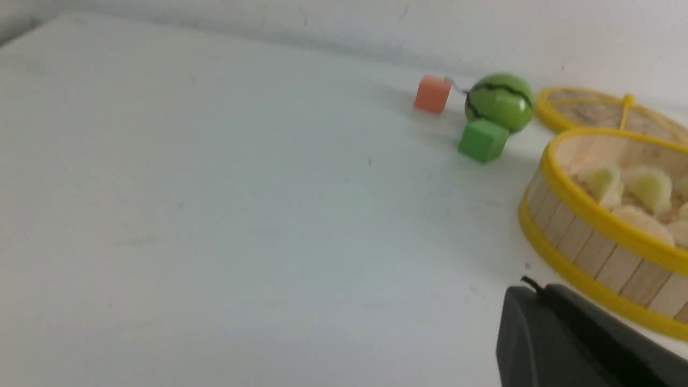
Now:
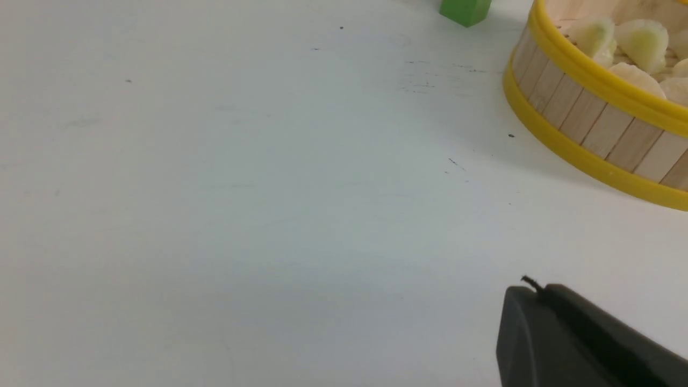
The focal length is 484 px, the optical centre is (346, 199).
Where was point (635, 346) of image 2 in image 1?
on the gripper
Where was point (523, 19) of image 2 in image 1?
[535, 160]
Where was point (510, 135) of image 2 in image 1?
[527, 264]
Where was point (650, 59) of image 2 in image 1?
[657, 201]
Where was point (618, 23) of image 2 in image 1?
[624, 169]
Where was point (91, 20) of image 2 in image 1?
[156, 148]
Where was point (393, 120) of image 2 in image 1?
[419, 247]
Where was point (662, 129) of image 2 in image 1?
[670, 270]
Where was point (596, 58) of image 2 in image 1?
[604, 201]
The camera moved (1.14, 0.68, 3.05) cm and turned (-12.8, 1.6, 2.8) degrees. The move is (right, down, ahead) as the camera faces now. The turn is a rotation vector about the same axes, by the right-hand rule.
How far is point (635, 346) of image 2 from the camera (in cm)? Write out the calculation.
In image 1: it moves with the camera, so can't triangulate
Depth ≈ 9.1 cm
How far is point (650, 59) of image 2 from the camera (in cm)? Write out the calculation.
In image 1: (657, 201)
Lens distortion: small
Corrected for the turn = (657, 201) rotated by (12.8, -1.6, -2.8) degrees = (644, 77)
Disparity in y = 77 − 59 = 18 px
Pixels from centre = 77 − 199 = -122 px
Depth = (focal length × move down − pixels from centre × move ahead) / disparity = (484 × 0.68 − (-122) × 3.05) / 18 = (329.12 − (-372.1)) / 18 = 701.22 / 18 = 39.0 cm
